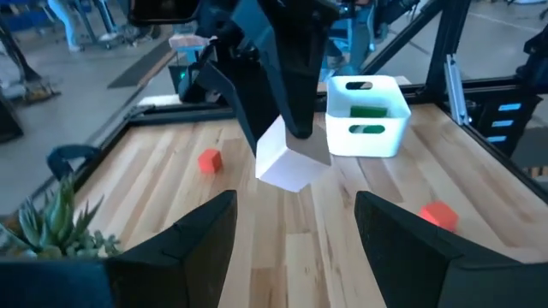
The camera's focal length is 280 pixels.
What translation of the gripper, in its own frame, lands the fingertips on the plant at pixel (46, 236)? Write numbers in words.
Twenty-five centimetres left; twelve centimetres down; fifteen centimetres forward
